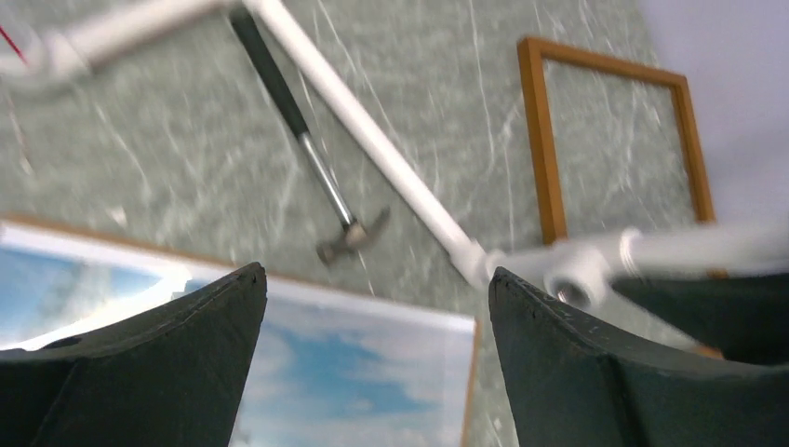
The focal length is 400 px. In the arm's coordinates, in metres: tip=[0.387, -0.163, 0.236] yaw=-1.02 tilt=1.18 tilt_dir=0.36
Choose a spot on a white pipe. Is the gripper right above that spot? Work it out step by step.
White pipe: at (467, 253)
Spot straight below the gripper: (279, 303)
Error right in the picture ≈ 0.180 m
Error up in the picture ≈ 0.055 m
Picture right, in the arm's axes = (cos(yaw), sin(yaw)) = (cos(-1.02), sin(-1.02)) = (0.523, -0.852)
Picture up, in the arm's axes = (-sin(yaw), cos(yaw)) = (0.852, 0.523)
Move = error right × picture right + error up × picture up = 0.180 × (0.523, -0.852) + 0.055 × (0.852, 0.523) = (0.141, -0.125) m
Goal = tip + move = (0.387, -0.163) + (0.141, -0.125) = (0.528, -0.288) m
Length of the move = √(0.141² + (-0.125)²) = 0.188 m
Lined up (within 0.02 m)? 0.188 ≥ 0.02, so no
